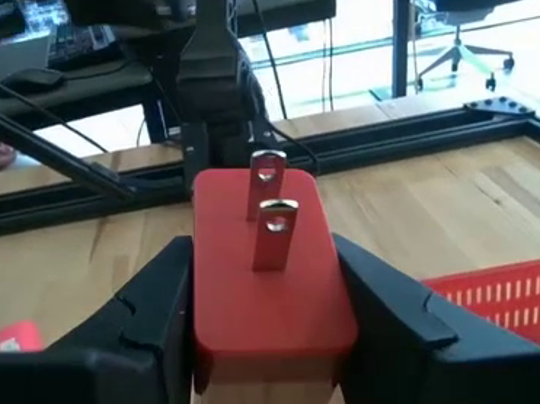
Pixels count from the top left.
How far are you from the red block at (274, 314)? Measure from the fingertips. Tell me briefly. Answer: 31 mm from the fingertips.
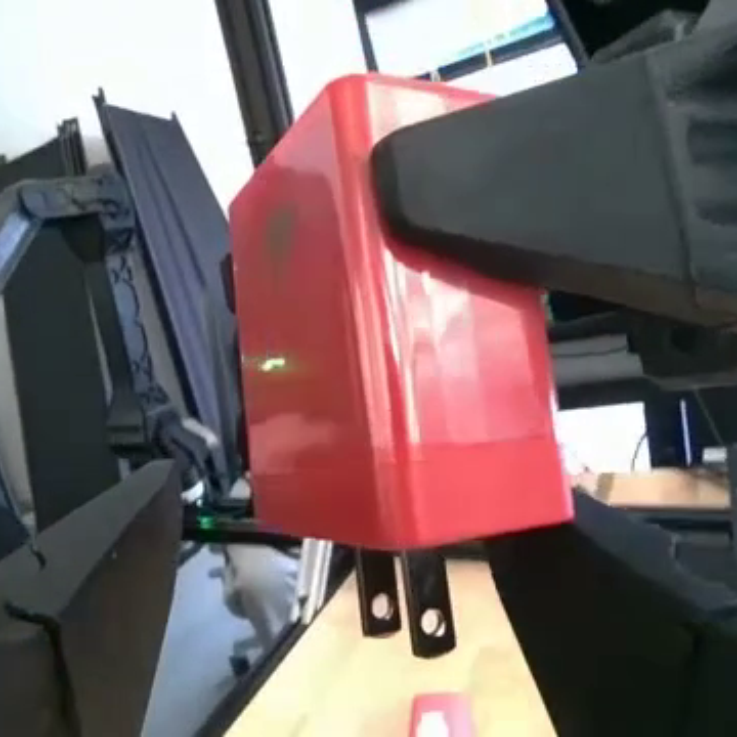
How far are you from the red block at (392, 340)? Measure from the fingertips. Tell me briefly. Answer: 37 mm from the fingertips.
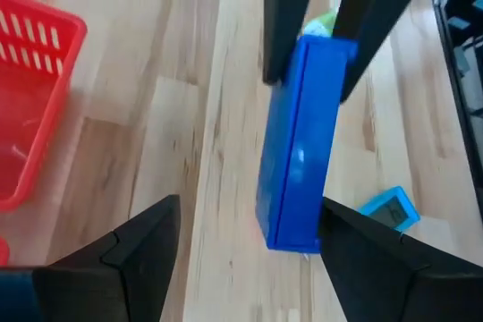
How far are you from the red basket at (6, 41)? Measure from the fingertips. Tell me briefly. Answer: 190 mm from the fingertips.
